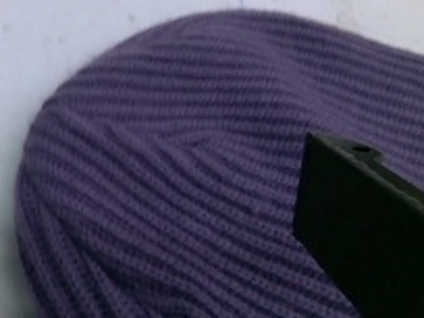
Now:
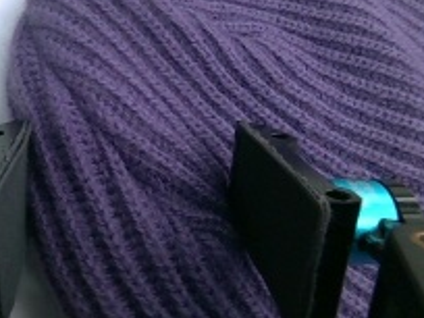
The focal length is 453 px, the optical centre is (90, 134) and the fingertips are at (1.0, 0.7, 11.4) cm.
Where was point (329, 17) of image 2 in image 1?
[263, 115]
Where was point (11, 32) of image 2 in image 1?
[14, 178]
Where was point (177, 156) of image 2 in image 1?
[147, 259]
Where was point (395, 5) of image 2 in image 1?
[327, 85]
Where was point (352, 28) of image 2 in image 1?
[283, 120]
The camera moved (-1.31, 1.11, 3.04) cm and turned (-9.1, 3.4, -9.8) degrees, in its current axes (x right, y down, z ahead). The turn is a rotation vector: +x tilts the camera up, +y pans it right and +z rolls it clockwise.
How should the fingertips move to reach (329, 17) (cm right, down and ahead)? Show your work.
Same point in image 1: (263, 115)
Lens distortion: small
Without the rotation = (263, 115) rotated by (9.1, -3.4, 9.8) degrees = (242, 71)
Shift in x = 242 - 329 = -87 px
Pixels from centre = 242 - 90 = 152 px
Depth = (focal length * move right - pixels from centre * move ahead) / shift = (453 * (-1.31) - 152 * 3.04) / (-87) = (-593.43 - 462.08) / (-87) = -1055.51 / (-87) = 12.1 cm
Right of the camera = (x - centre x) * depth / focal length = (329 - 90) * 12.1 / 453 = 6.4 cm
Down from the camera = (y - centre y) * depth / focal length = (17 - 134) * 12.1 / 453 = -3.1 cm
From the fingertips = (right, down, depth) - fingertips = (6.4, -3.1, 12.1) - (1.0, 0.7, 11.4) = (5.4, -3.8, 0.7) cm
If I closed now, would that point be between the fingertips? no
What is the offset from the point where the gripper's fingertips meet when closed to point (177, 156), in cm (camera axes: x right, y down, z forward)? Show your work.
Same point in image 1: (147, 259)
Lens distortion: small
Without the rotation = (147, 259) rotated by (9.1, -3.4, 9.8) degrees = (103, 189)
Shift in x = 103 - 177 = -74 px
Pixels from centre = 103 - 90 = 13 px
Depth = (focal length * move right - pixels from centre * move ahead) / shift = (453 * (-1.31) - 13 * 3.04) / (-74) = (-593.43 - 39.52) / (-74) = -632.95 / (-74) = 8.6 cm
Right of the camera = (x - centre x) * depth / focal length = (177 - 90) * 8.6 / 453 = 1.7 cm
Down from the camera = (y - centre y) * depth / focal length = (156 - 134) * 8.6 / 453 = 0.4 cm
From the fingertips = (right, down, depth) - fingertips = (1.7, 0.4, 8.6) - (1.0, 0.7, 11.4) = (0.7, -0.3, -2.8) cm
If I closed now, would that point be between the fingertips? maybe
